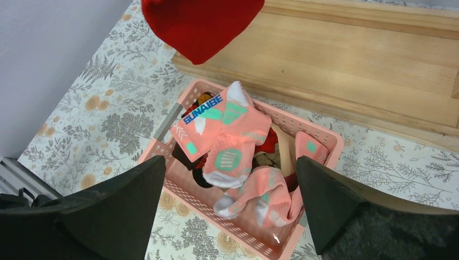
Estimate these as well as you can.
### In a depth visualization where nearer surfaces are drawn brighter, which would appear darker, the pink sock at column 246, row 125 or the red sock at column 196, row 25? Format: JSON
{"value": "the pink sock"}

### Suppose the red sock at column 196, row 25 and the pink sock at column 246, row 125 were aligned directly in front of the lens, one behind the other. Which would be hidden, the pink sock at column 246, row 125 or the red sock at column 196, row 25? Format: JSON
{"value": "the pink sock"}

